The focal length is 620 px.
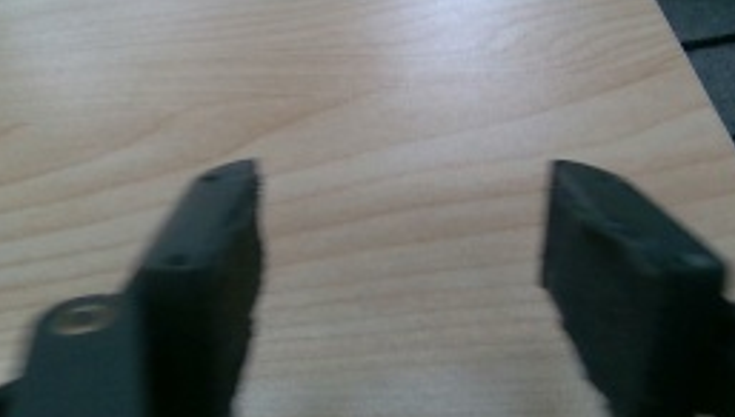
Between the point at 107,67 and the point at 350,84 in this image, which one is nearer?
the point at 350,84

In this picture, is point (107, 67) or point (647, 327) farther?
point (107, 67)

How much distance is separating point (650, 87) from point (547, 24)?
0.126 feet

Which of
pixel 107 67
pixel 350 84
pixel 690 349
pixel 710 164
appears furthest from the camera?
pixel 107 67

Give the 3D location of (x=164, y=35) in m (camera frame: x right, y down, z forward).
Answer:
(-0.070, -0.060, 0.209)

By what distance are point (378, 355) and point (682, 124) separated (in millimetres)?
97

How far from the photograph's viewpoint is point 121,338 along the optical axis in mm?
63

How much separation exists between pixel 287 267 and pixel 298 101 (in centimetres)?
5.7

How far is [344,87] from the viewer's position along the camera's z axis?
18.1cm

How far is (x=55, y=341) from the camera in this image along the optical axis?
0.06 metres

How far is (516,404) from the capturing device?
4.66 inches

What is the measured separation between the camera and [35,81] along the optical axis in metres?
0.20

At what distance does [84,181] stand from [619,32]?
159 mm

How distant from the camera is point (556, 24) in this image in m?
0.19

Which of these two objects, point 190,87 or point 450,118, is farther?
point 190,87

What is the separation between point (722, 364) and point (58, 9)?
24.1 cm

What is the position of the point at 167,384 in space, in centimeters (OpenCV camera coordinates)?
(-2.3, 2.0, 7.2)

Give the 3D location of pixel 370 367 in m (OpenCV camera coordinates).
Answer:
(0.000, 0.031, 0.126)

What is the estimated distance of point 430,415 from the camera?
0.390ft

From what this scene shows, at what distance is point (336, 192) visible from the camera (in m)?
0.16

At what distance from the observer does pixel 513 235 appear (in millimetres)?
142

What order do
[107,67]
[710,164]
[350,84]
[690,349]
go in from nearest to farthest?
1. [690,349]
2. [710,164]
3. [350,84]
4. [107,67]

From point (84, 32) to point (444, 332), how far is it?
6.69 inches
